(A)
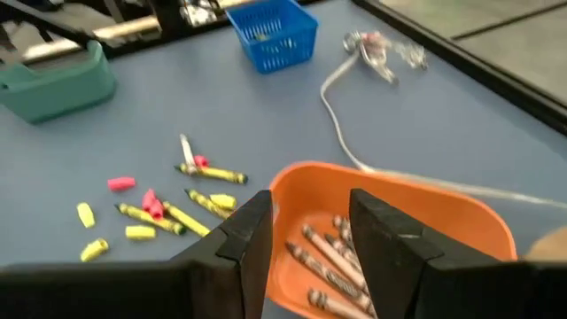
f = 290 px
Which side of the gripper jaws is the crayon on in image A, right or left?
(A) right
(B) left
(B) left

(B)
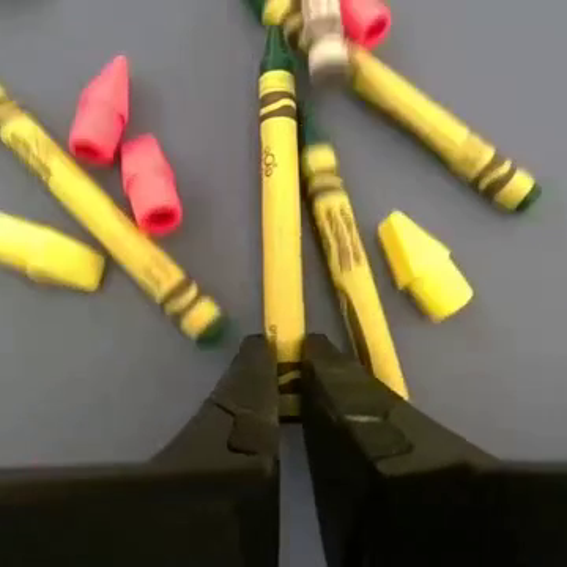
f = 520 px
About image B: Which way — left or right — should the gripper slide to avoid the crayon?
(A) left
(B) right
(B) right

